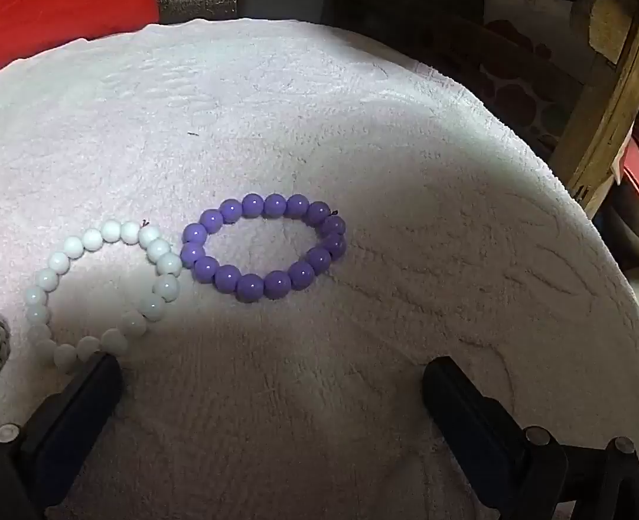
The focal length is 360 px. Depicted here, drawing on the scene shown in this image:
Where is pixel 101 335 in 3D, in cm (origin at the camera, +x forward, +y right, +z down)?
(10.5, -7.3, 2.7)

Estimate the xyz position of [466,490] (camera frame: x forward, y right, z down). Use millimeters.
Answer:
(89, 48, 70)

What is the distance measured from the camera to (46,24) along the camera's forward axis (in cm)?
41.3

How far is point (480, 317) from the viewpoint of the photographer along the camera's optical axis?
13.2 cm

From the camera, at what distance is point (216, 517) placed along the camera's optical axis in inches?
3.01

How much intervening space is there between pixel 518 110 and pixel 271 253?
54.6 centimetres

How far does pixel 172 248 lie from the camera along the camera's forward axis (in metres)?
0.135

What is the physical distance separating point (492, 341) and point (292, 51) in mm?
305

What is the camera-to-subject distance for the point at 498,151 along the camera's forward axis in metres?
0.229

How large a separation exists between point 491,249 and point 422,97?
0.165 metres

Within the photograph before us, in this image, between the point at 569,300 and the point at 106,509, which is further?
the point at 569,300

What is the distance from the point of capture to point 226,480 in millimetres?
84

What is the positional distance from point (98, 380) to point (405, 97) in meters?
0.271

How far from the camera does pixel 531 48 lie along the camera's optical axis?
42.1 cm

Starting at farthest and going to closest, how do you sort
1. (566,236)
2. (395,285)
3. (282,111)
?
(282,111), (566,236), (395,285)

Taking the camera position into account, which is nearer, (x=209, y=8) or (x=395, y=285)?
(x=395, y=285)

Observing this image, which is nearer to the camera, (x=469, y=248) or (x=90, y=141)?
(x=469, y=248)

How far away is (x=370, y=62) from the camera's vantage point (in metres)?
0.309

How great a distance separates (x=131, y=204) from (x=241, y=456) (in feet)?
0.385

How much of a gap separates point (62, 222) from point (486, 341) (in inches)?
7.32

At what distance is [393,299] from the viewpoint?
0.132 m

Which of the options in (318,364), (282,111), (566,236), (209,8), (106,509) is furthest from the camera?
(209,8)

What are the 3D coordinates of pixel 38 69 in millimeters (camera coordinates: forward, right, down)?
(282, -317, -224)
